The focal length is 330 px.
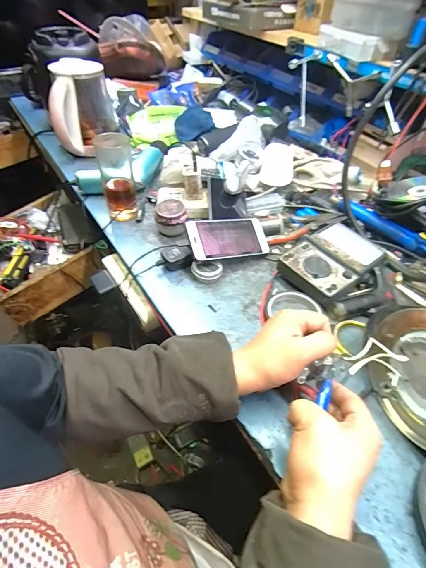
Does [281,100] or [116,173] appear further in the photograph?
[281,100]

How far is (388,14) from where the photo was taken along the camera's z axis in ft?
1.973

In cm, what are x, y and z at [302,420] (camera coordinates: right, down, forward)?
(8.3, 12.7, 30.6)

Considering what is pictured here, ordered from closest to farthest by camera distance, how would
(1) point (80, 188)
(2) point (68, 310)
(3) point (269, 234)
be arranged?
(3) point (269, 234) → (1) point (80, 188) → (2) point (68, 310)

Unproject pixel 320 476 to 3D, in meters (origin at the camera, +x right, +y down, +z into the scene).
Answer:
(0.090, 0.162, 0.276)

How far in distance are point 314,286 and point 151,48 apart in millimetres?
1070

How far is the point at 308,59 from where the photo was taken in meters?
0.758

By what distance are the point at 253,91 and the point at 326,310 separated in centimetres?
85.8

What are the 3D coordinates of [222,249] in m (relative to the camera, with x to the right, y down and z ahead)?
(0.016, -0.060, 0.571)

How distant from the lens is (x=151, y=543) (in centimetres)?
34.2

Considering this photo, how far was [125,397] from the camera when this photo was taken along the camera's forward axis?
360mm

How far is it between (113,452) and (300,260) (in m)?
0.954

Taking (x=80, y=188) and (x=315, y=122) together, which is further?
(x=315, y=122)

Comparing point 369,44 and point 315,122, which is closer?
point 369,44

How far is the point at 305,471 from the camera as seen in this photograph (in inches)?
11.19

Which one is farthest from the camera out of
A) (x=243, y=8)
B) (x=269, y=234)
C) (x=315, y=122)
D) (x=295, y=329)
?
(x=315, y=122)

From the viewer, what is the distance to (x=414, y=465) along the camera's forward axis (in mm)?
373

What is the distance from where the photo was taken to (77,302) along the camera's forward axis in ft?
4.681

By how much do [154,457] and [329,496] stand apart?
38.14 inches

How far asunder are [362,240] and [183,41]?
118.6 cm

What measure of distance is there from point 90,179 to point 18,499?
637 millimetres

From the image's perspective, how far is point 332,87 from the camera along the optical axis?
826mm

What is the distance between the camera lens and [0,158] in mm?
1216
